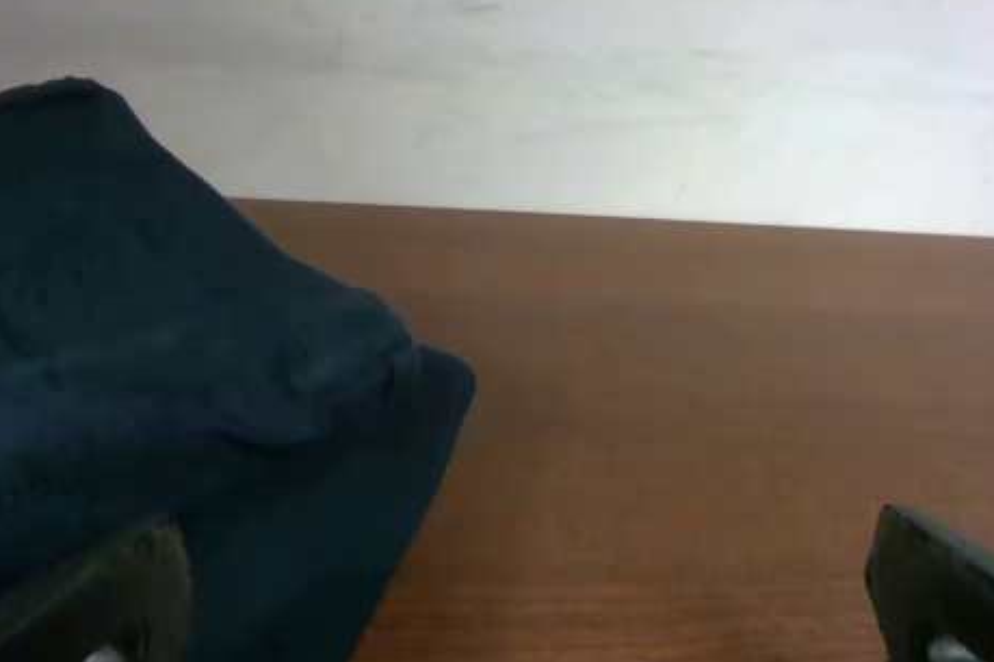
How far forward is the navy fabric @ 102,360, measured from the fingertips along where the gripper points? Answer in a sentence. Depth-wise, along the approach, the navy fabric @ 102,360 lies in front of the fingers by 3.6 inches.
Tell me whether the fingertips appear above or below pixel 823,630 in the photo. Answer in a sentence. The fingertips appear above pixel 823,630 in the photo.
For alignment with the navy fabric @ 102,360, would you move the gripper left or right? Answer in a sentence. For alignment with the navy fabric @ 102,360, the direction of travel is left.
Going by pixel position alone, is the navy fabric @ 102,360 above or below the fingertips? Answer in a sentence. In the picture, the navy fabric @ 102,360 is above the fingertips.
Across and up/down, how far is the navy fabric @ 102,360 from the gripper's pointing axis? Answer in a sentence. Aligning the claw with the navy fabric @ 102,360 in the gripper's frame takes 4.6 inches left and 1.0 inches down.
